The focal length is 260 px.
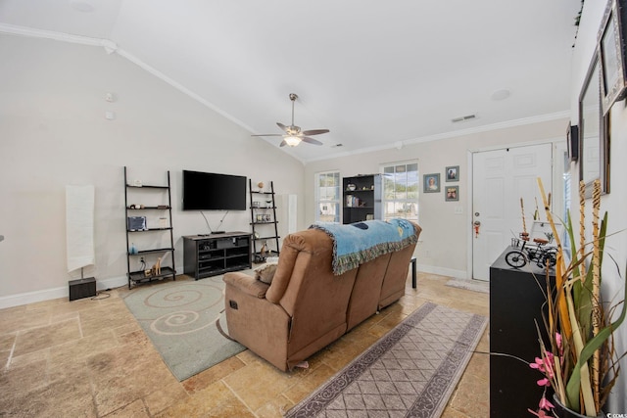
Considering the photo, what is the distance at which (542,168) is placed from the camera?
3.72 metres

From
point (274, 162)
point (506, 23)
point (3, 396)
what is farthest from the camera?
point (274, 162)

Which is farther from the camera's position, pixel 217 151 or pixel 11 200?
pixel 217 151

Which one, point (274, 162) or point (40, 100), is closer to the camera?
point (40, 100)

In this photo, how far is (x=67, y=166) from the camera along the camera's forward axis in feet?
11.9

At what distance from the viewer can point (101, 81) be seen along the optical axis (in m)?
3.87

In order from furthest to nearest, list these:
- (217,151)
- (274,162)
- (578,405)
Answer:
(274,162) → (217,151) → (578,405)

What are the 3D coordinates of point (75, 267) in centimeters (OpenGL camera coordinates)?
(-323, -80, -354)

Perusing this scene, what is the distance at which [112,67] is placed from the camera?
13.0 ft

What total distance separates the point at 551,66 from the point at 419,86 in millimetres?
1320

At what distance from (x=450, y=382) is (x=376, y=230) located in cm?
122

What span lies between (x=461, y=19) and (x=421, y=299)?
3.11 meters

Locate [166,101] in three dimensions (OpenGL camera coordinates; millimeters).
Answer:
(-2564, 1874, -4527)

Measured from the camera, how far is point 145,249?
4348 millimetres

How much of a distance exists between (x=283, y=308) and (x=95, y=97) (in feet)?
14.1

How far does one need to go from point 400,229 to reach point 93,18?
4611 mm

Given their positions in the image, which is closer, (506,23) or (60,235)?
(506,23)

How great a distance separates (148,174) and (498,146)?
5.67 m

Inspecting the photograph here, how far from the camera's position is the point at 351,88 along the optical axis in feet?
12.3

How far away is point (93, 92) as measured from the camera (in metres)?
3.80

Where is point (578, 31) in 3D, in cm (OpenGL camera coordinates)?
(221, 148, -217)

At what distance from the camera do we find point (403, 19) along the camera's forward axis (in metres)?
2.54

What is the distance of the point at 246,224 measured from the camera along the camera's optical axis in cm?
573
